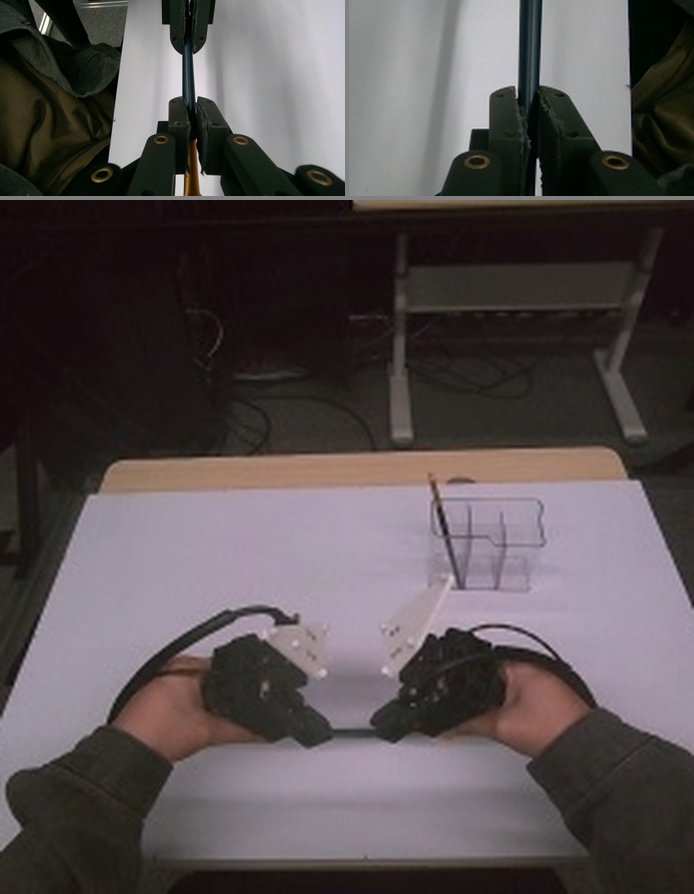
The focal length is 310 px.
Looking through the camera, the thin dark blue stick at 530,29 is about 9.3 centimeters away.
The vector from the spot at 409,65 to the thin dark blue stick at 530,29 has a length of 11.2 centimeters.
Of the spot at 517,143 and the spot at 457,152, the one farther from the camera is the spot at 457,152.
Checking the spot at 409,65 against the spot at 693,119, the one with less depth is the spot at 409,65.
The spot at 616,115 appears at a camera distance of 20.2 centimeters.
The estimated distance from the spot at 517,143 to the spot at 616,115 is 14.0 centimeters.
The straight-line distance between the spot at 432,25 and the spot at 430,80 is 3.6 centimeters.
